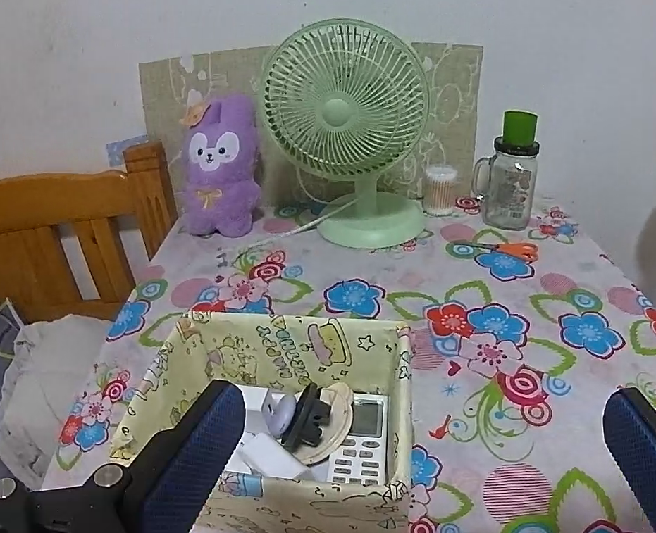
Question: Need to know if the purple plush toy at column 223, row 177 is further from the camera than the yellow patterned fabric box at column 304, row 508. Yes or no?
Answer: yes

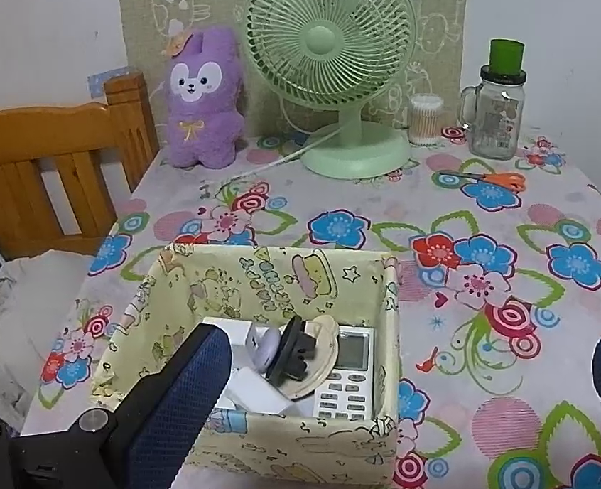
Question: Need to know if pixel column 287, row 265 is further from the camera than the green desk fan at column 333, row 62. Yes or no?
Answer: no

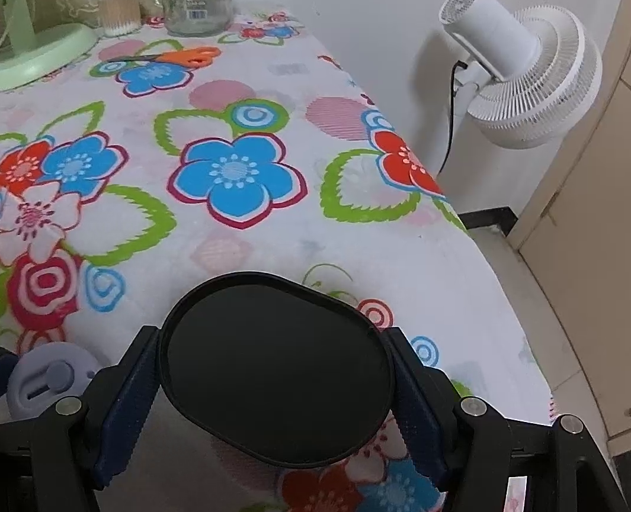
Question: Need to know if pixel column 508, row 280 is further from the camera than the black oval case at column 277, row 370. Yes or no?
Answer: yes

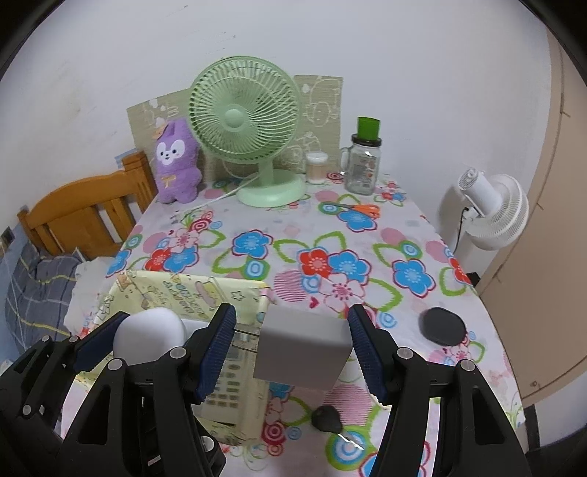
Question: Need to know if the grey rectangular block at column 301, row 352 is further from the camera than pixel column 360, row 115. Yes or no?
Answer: no

